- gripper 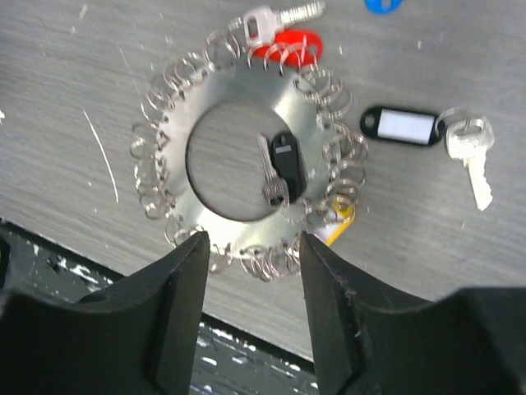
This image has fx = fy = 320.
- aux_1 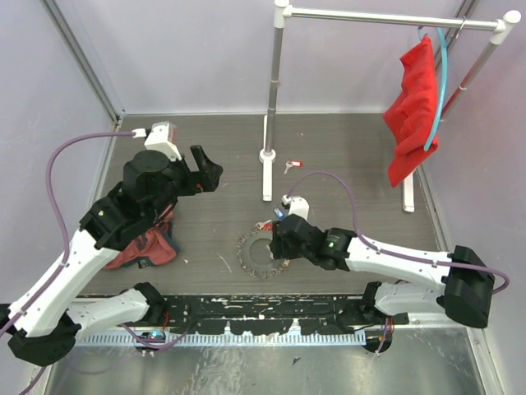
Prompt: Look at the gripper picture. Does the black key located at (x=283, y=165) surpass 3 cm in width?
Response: No

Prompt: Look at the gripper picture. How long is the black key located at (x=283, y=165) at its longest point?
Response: Approximately 4.7 cm.

